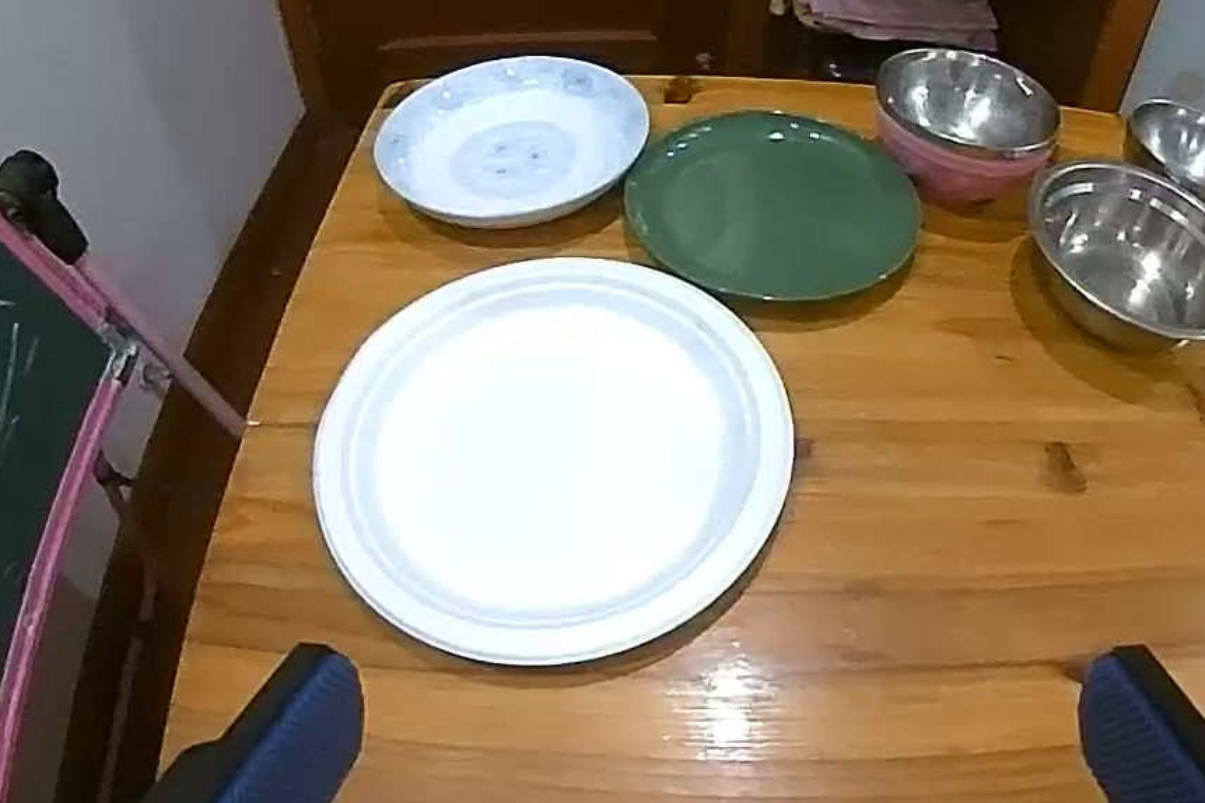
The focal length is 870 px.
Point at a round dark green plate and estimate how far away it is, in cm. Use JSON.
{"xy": [745, 203], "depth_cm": 51.9}
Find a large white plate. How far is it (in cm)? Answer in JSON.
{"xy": [559, 449], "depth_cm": 41.6}
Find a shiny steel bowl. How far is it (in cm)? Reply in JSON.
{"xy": [1141, 266], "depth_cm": 49.9}
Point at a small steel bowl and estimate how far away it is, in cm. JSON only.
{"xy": [1173, 140], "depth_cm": 54.3}
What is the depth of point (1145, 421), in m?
0.443
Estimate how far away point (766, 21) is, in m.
1.479
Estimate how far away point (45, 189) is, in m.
0.503
